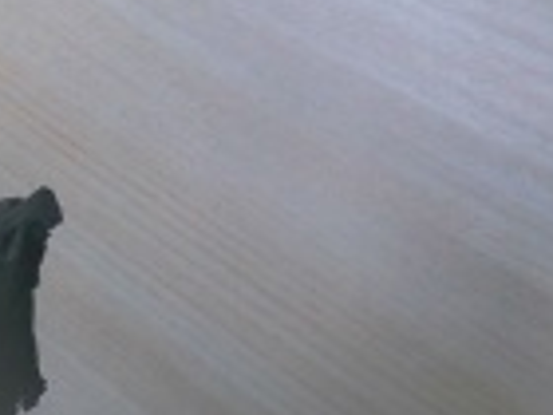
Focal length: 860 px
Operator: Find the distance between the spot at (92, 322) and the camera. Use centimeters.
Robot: 16.3
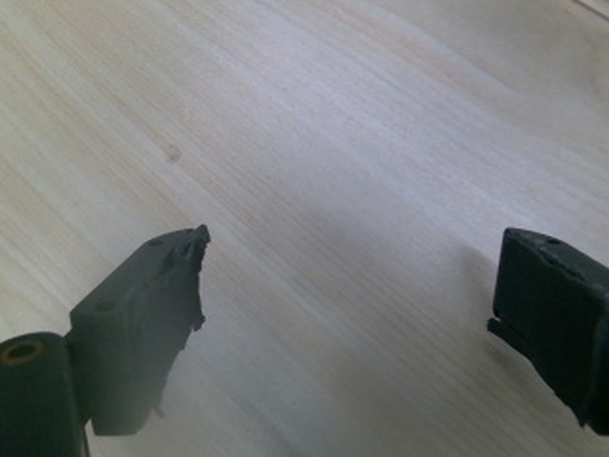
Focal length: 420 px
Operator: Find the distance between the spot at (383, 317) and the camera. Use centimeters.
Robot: 12.3
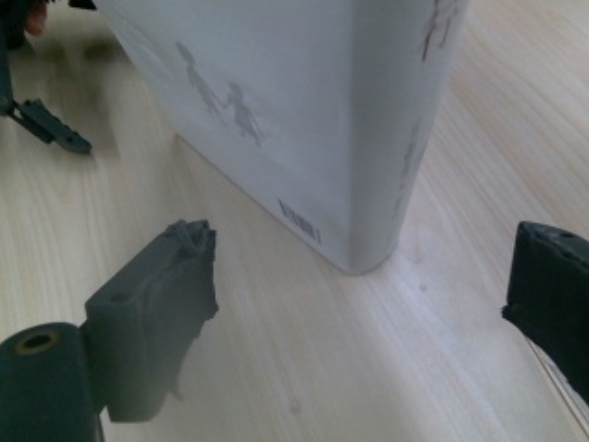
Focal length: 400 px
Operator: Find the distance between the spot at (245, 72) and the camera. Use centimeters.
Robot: 12.2
